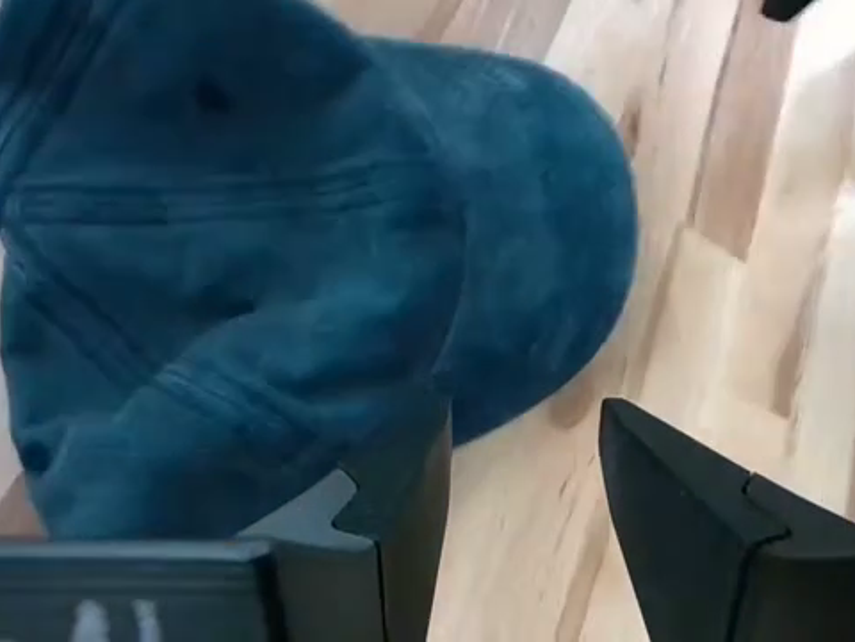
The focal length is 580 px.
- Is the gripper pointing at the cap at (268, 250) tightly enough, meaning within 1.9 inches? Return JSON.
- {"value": false}
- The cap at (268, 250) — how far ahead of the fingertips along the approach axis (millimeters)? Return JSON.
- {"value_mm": 55}
